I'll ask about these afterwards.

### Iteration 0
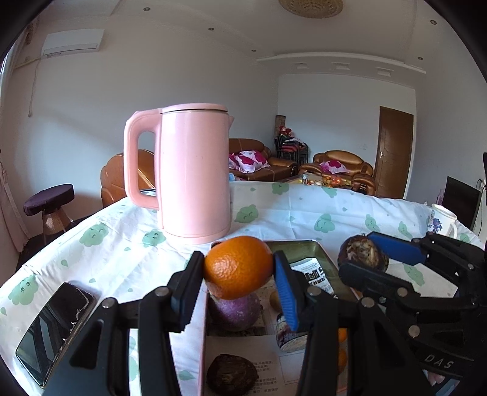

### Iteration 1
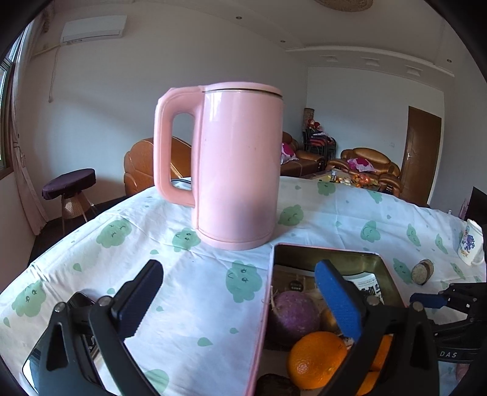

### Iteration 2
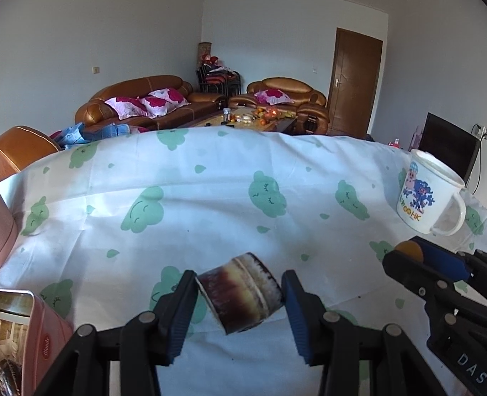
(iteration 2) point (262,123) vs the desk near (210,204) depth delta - 152.2 cm
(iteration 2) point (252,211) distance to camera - 23.9 cm
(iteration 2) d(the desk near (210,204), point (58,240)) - 18.6 cm
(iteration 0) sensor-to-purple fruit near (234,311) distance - 14.0 cm
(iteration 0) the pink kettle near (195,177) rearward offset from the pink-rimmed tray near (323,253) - 5.2 cm
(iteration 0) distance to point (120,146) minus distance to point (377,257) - 174.0 cm
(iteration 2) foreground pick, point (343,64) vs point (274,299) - Point (274,299)
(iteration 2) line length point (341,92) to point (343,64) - 57.8 cm
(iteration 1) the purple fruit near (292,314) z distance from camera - 12.3 cm
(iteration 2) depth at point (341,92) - 342.4 cm
